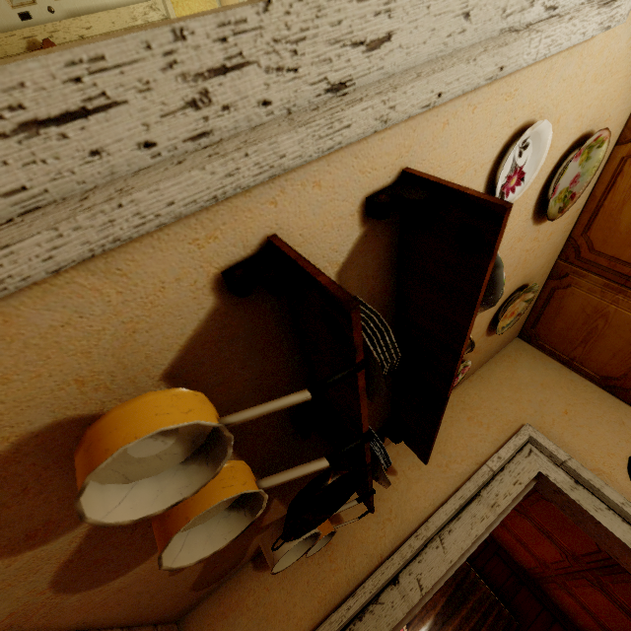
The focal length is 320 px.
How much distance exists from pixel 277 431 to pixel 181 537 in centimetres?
42

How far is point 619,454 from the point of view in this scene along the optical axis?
1901mm

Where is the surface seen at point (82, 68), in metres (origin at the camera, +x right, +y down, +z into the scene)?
(-0.28, -0.30, 0.38)

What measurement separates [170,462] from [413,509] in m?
1.73

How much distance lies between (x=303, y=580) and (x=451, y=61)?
7.46 ft

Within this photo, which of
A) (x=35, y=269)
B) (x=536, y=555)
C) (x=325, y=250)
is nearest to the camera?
(x=35, y=269)

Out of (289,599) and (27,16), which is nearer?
(289,599)

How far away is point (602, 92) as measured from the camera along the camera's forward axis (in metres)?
1.15

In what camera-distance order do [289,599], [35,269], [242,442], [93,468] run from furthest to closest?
[289,599]
[242,442]
[93,468]
[35,269]

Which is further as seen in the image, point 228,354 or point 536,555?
point 536,555

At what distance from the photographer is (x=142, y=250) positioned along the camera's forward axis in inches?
21.5

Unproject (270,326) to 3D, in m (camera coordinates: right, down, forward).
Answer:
(-0.12, 0.03, 0.84)

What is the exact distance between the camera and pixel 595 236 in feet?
5.72

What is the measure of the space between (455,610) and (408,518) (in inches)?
169

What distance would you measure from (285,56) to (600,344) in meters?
2.50

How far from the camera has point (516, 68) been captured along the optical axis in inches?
29.0

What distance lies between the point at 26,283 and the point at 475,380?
2553 mm

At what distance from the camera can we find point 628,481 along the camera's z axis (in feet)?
5.92

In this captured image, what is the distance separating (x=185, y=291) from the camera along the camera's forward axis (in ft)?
2.09

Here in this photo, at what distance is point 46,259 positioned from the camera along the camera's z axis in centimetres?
42

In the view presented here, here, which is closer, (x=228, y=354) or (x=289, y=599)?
(x=228, y=354)

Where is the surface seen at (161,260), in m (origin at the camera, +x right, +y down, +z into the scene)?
(-0.28, -0.10, 0.57)

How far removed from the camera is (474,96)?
0.79 meters
